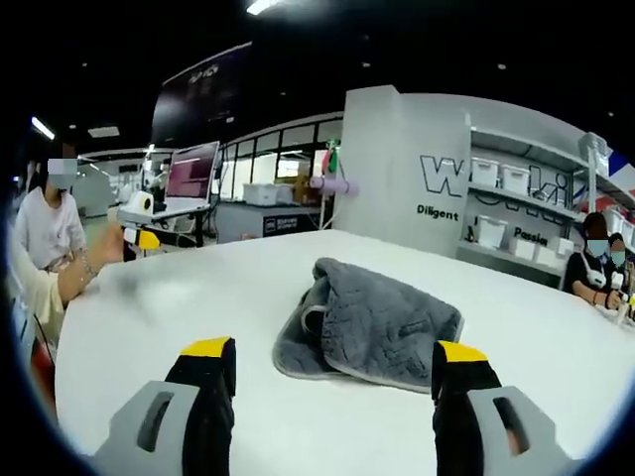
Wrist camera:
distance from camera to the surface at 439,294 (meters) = 0.46
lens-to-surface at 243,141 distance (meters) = 5.14
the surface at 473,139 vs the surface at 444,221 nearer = surface at 473,139
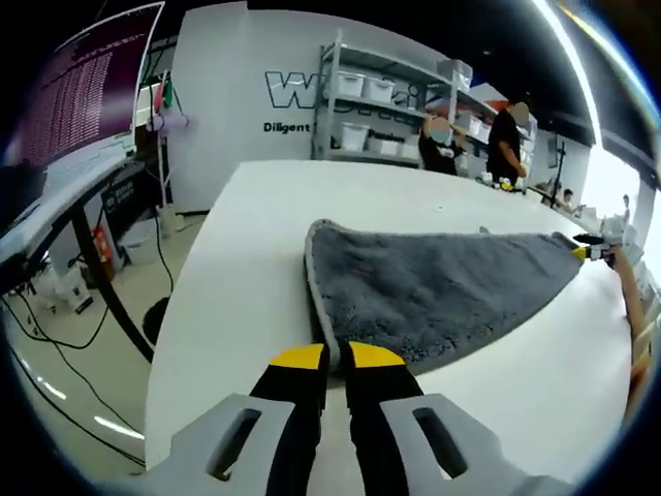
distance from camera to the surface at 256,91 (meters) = 1.84
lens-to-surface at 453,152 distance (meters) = 1.65
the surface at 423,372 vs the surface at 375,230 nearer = surface at 423,372
